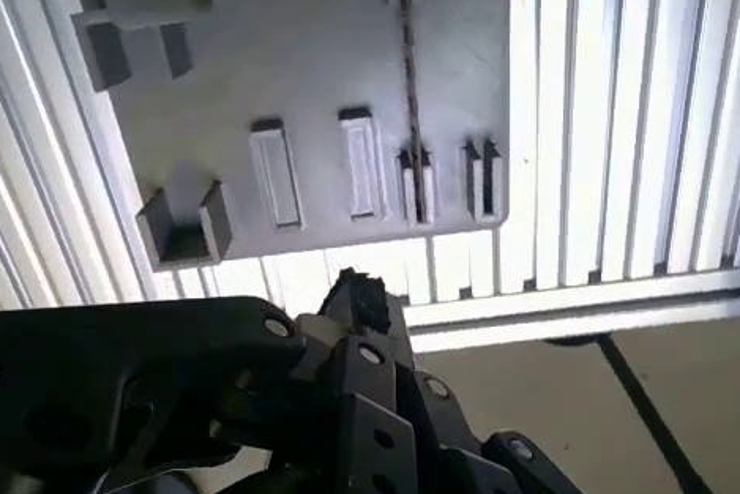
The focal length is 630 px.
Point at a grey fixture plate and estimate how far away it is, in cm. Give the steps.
Pixel: (259, 103)
Edges: (117, 112), (505, 112)
Size in pixels = 505 - 117 = 388 px
True size ≈ 20.4 cm
Distance = focal length * true size / size in pixels = 630 * 20.4 / 388 = 33.1 cm
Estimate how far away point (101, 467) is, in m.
0.070
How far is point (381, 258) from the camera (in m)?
0.380
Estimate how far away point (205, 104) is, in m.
0.325
